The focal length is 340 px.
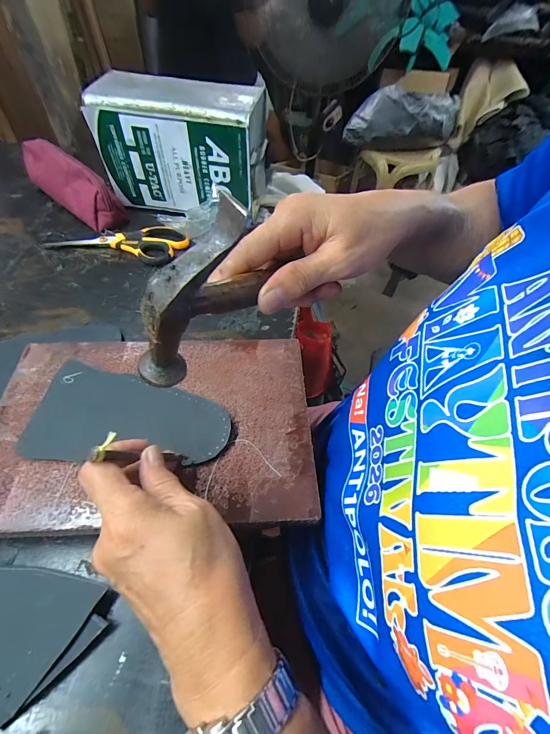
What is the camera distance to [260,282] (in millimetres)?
215

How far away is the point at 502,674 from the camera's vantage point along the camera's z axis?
117 millimetres

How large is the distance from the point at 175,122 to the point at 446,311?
43.6 centimetres

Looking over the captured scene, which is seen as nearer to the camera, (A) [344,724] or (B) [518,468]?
(B) [518,468]

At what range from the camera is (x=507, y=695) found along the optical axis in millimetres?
115

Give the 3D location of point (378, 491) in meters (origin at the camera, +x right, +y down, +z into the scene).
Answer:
(0.061, 0.073, 0.199)

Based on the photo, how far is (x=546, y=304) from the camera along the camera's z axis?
154mm

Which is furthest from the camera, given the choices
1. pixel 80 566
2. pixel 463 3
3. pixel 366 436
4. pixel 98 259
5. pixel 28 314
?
pixel 463 3

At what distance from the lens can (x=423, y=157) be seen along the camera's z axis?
4.493 ft

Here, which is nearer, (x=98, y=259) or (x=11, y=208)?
(x=98, y=259)

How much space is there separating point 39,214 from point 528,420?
2.253 feet

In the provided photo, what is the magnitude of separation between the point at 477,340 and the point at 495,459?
63 millimetres

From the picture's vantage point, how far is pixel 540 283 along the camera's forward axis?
16.0 centimetres

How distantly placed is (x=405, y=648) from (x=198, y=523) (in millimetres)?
115

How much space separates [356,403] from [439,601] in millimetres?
137

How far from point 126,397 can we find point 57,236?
0.368 m

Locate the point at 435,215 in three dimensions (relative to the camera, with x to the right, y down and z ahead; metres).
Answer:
(0.119, -0.112, 0.253)

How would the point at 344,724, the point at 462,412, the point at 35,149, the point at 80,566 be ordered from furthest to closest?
the point at 35,149 → the point at 344,724 → the point at 80,566 → the point at 462,412

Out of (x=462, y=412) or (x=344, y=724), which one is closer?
(x=462, y=412)

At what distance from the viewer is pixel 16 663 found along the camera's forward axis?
8.77 inches

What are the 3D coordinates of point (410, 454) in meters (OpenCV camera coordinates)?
(0.073, 0.047, 0.183)

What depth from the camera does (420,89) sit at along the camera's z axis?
1322 millimetres

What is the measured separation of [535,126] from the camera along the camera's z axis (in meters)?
1.256
